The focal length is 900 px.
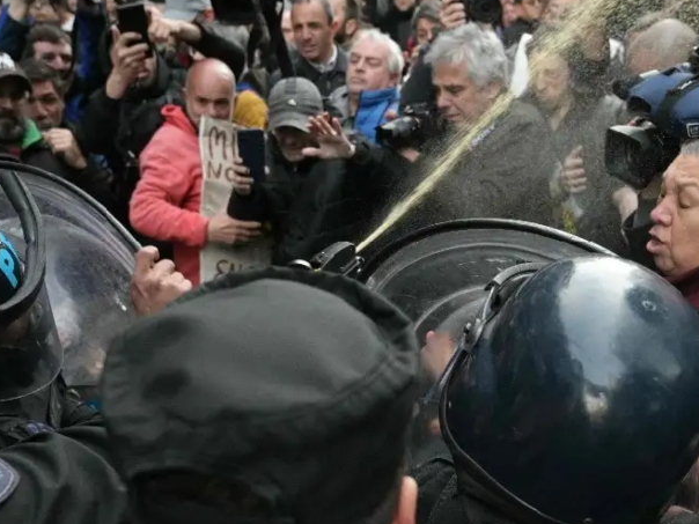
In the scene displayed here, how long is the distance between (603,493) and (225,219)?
2586 mm

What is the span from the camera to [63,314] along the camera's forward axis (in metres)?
2.20

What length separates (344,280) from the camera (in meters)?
1.05

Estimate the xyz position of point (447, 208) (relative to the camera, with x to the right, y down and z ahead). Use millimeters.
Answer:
(330, -180, 3014)

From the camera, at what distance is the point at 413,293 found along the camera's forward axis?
6.00ft

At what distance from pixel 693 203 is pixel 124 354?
1581 millimetres

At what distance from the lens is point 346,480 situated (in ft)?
2.94

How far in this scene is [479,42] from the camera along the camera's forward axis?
3424mm

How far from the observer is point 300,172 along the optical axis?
140 inches

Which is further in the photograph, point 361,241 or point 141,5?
point 141,5

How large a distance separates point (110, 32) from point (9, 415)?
329 centimetres

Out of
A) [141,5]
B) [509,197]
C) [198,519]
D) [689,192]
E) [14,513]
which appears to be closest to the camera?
[198,519]

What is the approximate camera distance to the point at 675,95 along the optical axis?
2438mm

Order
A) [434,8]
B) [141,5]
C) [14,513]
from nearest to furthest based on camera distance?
[14,513]
[141,5]
[434,8]

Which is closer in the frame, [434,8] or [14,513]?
[14,513]

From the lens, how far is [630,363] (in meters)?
1.23

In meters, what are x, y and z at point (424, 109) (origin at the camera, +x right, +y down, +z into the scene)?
(0.29, -0.60, 3.53)

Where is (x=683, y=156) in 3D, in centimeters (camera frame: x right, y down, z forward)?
(82, -26, 218)

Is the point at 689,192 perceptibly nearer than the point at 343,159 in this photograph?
Yes

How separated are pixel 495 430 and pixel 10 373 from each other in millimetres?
911

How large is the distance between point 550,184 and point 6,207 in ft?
5.86

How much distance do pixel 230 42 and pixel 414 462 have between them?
3.07 meters

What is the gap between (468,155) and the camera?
317cm
